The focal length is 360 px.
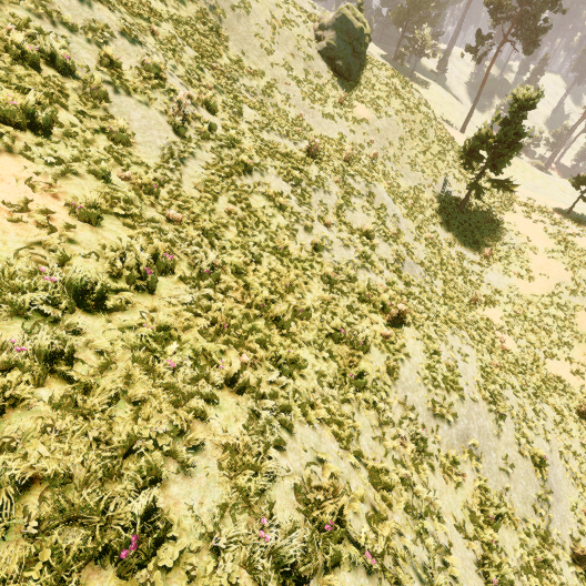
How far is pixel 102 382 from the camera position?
11.9ft

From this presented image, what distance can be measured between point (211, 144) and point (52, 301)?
8.61 metres

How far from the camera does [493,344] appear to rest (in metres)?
16.6

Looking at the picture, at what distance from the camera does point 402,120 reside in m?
28.0

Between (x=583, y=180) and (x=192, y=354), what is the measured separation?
36.9m

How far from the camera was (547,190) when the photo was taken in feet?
137

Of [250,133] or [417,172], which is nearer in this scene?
[250,133]

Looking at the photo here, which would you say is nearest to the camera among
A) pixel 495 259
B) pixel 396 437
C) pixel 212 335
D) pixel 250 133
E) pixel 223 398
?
pixel 223 398

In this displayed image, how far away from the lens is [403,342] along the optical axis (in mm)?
9826

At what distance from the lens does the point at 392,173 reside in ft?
83.3

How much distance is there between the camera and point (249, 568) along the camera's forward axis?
3.00 m

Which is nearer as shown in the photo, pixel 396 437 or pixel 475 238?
pixel 396 437

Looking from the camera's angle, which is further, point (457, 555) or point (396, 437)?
point (396, 437)

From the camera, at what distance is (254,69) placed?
64.0 ft

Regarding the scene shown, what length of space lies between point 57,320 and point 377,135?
84.7ft

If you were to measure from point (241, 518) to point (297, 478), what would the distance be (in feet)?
3.81

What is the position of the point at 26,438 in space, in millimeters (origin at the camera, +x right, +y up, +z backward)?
(-2050, -1132, -2790)

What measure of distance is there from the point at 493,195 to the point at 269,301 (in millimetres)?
29820

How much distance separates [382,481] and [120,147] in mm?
8867

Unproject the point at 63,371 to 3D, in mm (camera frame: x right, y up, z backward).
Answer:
(-2165, -751, -3447)

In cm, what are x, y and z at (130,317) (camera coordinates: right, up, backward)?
(-216, -35, -485)

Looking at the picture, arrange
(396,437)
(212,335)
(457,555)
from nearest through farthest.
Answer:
(212,335)
(457,555)
(396,437)

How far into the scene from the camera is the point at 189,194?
9398mm
